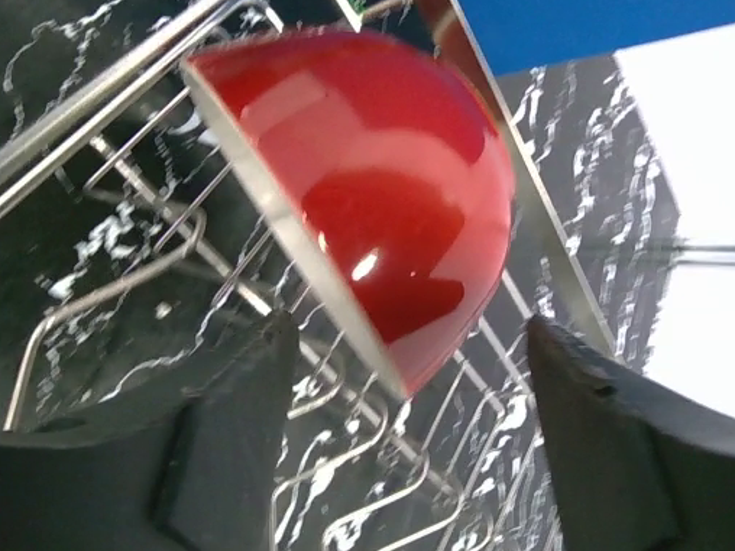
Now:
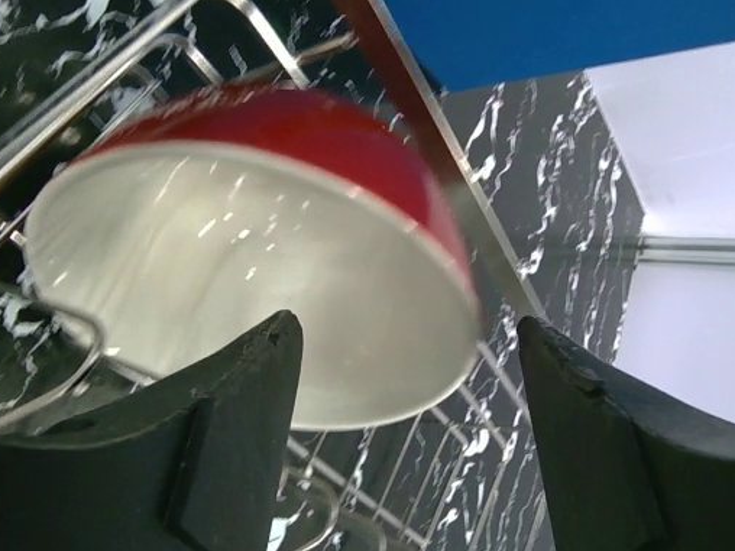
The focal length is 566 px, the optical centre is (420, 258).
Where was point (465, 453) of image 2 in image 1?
[499, 426]
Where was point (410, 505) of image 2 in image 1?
[447, 466]
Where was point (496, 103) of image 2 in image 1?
[536, 92]
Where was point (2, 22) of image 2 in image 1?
out of view
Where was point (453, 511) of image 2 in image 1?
[490, 480]
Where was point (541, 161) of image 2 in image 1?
[579, 151]
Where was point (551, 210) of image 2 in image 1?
[589, 200]
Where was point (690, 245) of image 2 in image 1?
[729, 246]
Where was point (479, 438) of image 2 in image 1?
[514, 414]
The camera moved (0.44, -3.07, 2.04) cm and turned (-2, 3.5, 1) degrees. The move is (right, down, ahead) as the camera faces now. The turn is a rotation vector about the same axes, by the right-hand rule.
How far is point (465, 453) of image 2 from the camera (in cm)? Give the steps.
In image 1: (499, 426)
Lens distortion: small
With the camera's turn undone = (499, 426) rotated by (2, -3.5, -1) degrees = (466, 403)
Parallax in y = 403 − 453 = -50 px
Pixels from centre = 403 − 258 = 145 px
Depth = (focal length × move down − pixels from centre × move ahead) ÷ parallax = (566 × (-3.07) − 145 × 2.04) ÷ (-50) = (-1737.62 − 295.8) ÷ (-50) = -2033.42 ÷ (-50) = 40.7 cm
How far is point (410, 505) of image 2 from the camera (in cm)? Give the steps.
In image 1: (447, 466)
Lens distortion: small
With the camera's turn undone = (447, 466) rotated by (2, -3.5, -1) degrees = (416, 443)
Parallax in y = 443 − 505 = -62 px
Pixels from centre = 443 − 258 = 185 px
Depth = (focal length × move down − pixels from centre × move ahead) ÷ parallax = (566 × (-3.07) − 185 × 2.04) ÷ (-62) = (-1737.62 − 377.4) ÷ (-62) = -2115.02 ÷ (-62) = 34.1 cm
